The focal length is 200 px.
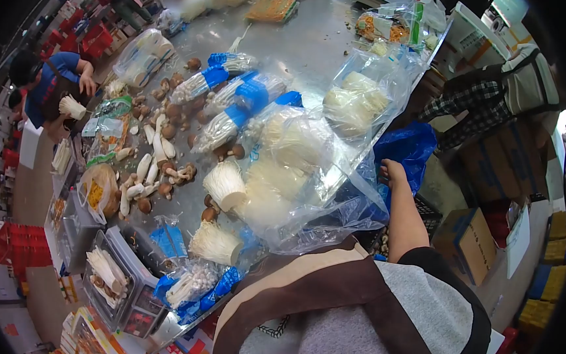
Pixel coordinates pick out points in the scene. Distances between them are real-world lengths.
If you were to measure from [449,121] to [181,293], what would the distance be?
2152 millimetres

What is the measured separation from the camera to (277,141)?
0.399 meters

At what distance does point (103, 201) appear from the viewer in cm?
49.2

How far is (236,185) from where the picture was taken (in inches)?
17.98

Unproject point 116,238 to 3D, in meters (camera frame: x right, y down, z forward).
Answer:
(-0.546, 0.201, 0.472)

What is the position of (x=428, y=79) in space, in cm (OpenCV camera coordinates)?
(129.3, -85.8, 128.1)

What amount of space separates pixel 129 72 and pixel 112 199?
21.31 inches

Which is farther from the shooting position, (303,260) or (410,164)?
(410,164)

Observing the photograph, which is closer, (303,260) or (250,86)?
(303,260)

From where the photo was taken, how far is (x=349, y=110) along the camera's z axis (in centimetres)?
48.4

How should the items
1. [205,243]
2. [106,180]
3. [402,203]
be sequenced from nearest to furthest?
1. [402,203]
2. [205,243]
3. [106,180]

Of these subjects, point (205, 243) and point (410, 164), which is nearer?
point (205, 243)

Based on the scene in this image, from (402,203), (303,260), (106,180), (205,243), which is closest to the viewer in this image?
(303,260)

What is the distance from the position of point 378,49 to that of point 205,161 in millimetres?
682

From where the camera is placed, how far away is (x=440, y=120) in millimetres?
1331

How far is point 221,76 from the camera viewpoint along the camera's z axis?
55.2cm

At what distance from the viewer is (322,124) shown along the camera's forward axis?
0.391m

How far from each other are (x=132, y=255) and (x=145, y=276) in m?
0.087

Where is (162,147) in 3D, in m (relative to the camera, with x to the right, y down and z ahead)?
(-0.388, -0.098, 0.564)

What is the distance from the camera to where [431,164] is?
1328 mm

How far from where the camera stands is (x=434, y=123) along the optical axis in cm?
138.4

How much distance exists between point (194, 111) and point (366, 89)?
52.8 cm

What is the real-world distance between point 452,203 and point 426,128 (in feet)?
3.442
